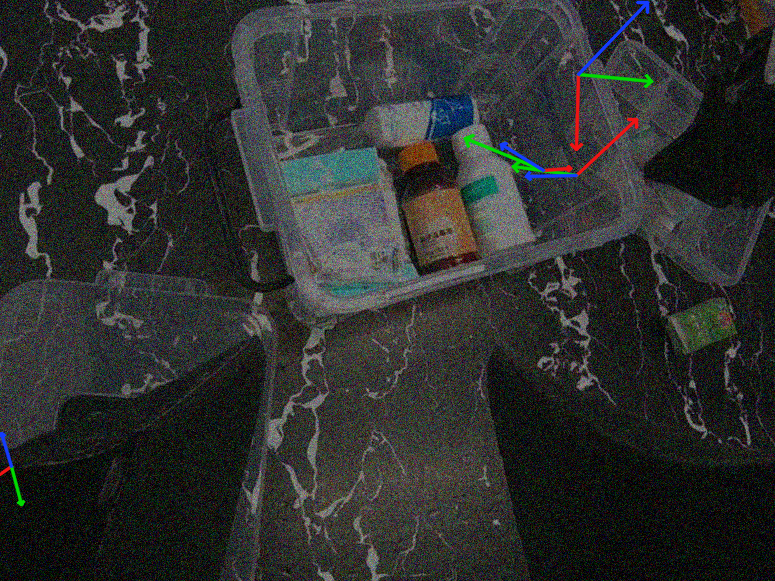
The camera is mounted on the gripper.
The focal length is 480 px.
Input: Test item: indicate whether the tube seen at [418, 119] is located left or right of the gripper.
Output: right
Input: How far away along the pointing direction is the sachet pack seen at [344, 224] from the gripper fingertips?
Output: 15.7 cm
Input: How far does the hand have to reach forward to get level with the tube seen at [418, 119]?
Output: 24.8 cm
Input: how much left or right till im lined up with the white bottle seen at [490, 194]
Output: 8.2 cm right
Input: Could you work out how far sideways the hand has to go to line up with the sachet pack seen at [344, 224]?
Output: 2.2 cm left
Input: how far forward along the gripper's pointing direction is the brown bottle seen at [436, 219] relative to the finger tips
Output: 17.4 cm
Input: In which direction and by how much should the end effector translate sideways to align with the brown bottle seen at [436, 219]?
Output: 4.1 cm right
